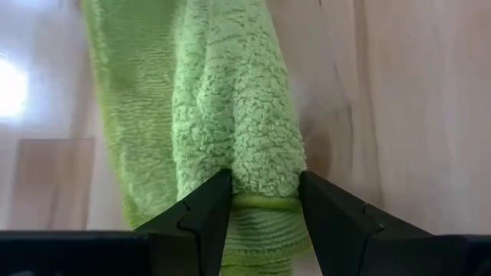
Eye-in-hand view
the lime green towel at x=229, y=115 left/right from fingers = left: 1.7 cm
